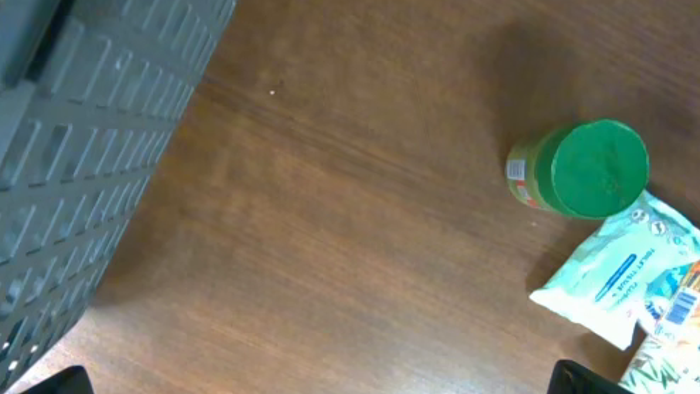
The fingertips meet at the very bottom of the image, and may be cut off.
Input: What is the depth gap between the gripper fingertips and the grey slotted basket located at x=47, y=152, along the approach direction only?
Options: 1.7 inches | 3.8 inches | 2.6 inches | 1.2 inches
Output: 3.8 inches
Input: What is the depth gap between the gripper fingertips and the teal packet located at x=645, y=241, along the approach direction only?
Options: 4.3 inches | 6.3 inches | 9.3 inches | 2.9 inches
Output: 9.3 inches
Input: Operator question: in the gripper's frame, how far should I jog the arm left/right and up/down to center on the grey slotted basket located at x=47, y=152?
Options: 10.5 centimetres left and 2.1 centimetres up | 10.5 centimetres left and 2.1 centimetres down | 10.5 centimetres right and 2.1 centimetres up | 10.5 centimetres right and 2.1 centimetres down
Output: 10.5 centimetres left and 2.1 centimetres up
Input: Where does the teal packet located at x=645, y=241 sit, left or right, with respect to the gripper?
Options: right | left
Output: right
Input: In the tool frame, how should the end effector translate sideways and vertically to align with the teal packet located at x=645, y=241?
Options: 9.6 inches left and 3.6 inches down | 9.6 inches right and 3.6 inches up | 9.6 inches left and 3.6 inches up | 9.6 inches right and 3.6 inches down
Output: 9.6 inches right and 3.6 inches down
